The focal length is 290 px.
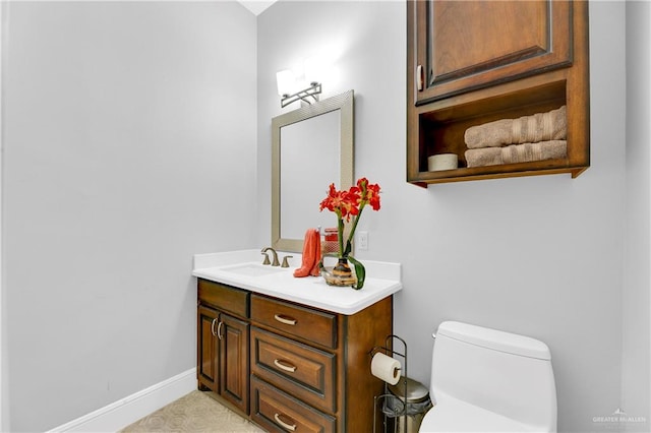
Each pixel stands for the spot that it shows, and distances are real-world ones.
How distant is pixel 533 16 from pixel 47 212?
88.9 inches

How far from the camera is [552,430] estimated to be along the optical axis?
1.07m

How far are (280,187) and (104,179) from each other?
109 centimetres

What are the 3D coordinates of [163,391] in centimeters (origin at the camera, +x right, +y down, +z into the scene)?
(-103, 111, 183)

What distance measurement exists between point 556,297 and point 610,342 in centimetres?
22

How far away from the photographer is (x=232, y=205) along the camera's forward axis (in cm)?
227

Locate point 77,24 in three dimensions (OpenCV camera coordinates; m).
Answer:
(-1.32, -1.02, 1.53)

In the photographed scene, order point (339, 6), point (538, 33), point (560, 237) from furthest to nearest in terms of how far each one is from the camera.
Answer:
point (339, 6) → point (560, 237) → point (538, 33)

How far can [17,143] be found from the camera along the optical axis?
4.41ft

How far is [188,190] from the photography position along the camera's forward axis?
201cm

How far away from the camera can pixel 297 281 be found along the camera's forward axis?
5.50 feet

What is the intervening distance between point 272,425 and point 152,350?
906mm

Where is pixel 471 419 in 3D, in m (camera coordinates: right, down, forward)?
(0.57, 0.79, 1.13)

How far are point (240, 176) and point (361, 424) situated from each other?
6.03 feet

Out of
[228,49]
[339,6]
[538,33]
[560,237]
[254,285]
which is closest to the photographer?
[538,33]

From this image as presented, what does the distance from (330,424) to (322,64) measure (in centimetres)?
210

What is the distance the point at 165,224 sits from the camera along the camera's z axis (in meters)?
1.88

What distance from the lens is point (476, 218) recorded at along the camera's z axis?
1389 mm

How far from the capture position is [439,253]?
58.7 inches

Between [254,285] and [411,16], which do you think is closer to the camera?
[411,16]

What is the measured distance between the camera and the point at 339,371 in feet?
4.04

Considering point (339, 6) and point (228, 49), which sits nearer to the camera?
point (339, 6)
